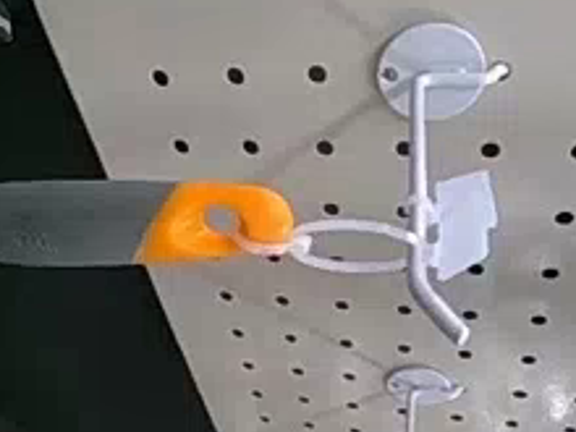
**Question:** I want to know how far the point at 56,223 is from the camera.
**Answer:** 13.9 cm.

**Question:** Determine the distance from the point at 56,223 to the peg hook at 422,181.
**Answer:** 9.1 cm.

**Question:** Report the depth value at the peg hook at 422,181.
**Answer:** 14.2 cm.

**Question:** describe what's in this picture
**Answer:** A grey piece with an orange end is linked by a white loop to a hook on a light perforated board, with a second hook partly in view at the bottom.

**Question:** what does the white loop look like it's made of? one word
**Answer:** Plastic

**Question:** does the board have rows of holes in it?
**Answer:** Yes, the board is covered in rows of round holes.

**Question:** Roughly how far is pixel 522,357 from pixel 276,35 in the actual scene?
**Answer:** 18.4 cm.

